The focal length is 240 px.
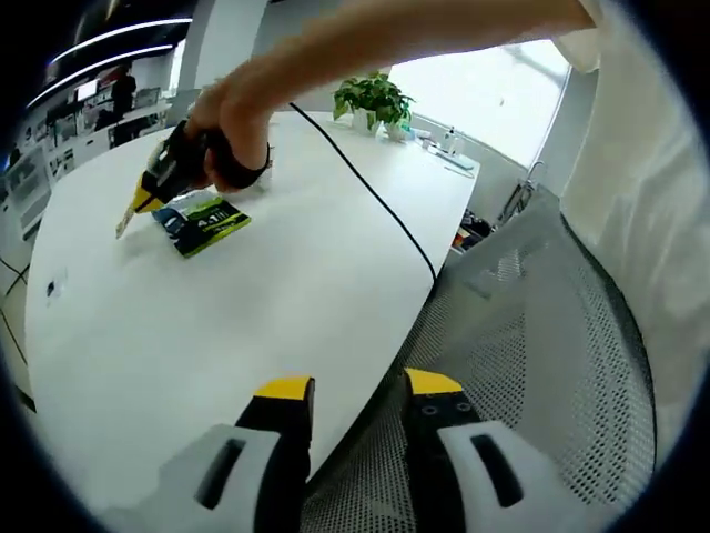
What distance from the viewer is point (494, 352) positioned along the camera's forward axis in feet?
0.557

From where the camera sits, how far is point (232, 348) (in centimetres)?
17.6

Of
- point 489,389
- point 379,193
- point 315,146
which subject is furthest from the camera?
point 315,146

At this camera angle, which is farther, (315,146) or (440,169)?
(440,169)

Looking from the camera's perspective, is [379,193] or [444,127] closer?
[379,193]

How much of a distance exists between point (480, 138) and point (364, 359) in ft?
8.154

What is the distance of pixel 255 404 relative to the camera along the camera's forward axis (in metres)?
0.074

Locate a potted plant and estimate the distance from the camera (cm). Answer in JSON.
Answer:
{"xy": [374, 100], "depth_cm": 87.3}

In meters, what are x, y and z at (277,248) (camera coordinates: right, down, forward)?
(-0.103, -0.023, 0.283)

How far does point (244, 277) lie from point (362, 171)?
0.438 metres

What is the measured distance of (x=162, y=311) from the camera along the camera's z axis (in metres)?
0.171

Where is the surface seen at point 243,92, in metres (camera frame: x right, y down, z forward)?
(-0.077, -0.116, 0.110)

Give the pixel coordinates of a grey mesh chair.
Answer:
(544, 366)

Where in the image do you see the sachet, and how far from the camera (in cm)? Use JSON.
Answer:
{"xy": [204, 222], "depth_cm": 27.4}

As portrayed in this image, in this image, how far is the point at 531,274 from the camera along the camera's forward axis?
0.193 m

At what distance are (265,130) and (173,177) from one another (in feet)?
0.403

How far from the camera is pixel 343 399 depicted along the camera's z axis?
173mm

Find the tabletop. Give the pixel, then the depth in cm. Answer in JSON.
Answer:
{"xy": [244, 311], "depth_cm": 20.7}

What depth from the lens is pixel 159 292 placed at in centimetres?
18.2

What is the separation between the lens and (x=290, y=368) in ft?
0.595

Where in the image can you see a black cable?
(365, 183)

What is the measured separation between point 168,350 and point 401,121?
1.275 metres
